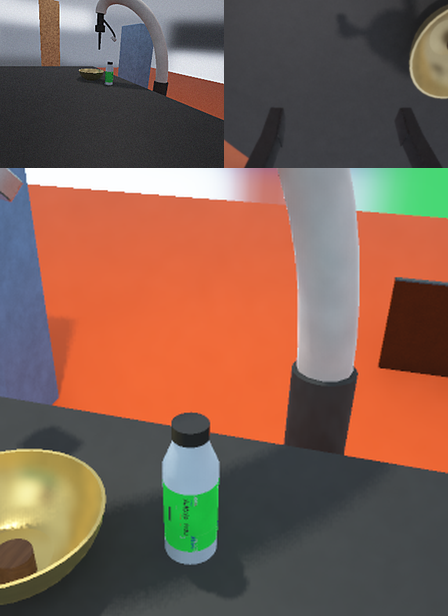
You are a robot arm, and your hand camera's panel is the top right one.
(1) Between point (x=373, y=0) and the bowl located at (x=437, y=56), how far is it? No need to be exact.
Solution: approximately 14 cm
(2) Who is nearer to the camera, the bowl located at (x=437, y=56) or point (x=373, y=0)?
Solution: point (x=373, y=0)
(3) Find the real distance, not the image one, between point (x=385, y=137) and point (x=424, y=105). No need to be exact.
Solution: approximately 14 cm
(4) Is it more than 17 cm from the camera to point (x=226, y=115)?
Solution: yes
